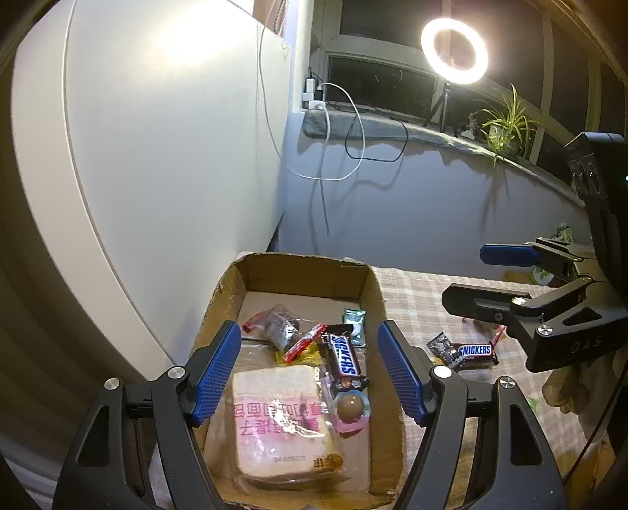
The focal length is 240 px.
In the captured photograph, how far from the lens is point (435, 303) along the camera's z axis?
325mm

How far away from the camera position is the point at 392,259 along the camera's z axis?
84.8 centimetres

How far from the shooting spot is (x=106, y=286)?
0.12 m

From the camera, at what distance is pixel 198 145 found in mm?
218

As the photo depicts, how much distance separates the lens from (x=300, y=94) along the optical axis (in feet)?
2.08

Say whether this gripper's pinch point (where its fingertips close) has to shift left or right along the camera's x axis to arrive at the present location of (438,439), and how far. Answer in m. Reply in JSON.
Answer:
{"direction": "right", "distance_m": 0.034}

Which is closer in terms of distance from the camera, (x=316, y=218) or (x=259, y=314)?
(x=259, y=314)

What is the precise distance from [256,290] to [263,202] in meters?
0.27

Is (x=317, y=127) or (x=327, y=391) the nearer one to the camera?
(x=327, y=391)

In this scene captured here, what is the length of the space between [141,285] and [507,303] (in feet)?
0.82

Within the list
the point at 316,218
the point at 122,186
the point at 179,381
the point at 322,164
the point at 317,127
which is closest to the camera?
the point at 179,381

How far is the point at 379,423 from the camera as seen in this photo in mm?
173

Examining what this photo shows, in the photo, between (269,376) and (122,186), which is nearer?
(122,186)

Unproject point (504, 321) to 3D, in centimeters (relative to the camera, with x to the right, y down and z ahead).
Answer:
(9.5, 2.9, 8.6)

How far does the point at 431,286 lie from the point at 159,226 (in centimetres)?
37.6

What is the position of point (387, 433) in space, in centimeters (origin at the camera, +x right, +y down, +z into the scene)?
(6.4, 14.2, 15.4)

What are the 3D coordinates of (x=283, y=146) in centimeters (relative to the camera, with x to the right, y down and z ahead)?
(-7.0, -31.4, 60.5)

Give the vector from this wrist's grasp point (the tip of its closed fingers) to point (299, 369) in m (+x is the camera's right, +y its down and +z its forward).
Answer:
(-0.009, 0.065, 0.076)

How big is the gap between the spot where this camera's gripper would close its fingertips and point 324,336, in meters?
0.13

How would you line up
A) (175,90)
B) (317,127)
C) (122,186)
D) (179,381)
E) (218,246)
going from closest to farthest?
(179,381)
(122,186)
(175,90)
(218,246)
(317,127)

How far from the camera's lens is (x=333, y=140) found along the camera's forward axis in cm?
62.1

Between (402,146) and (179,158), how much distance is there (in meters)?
0.61

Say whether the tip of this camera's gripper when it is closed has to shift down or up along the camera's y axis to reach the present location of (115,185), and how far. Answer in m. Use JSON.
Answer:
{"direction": "up", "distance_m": 0.086}

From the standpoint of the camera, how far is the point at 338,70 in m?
1.05

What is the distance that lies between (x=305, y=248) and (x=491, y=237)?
0.72 metres

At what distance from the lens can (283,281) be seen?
0.31 m

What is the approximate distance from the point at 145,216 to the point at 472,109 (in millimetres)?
1640
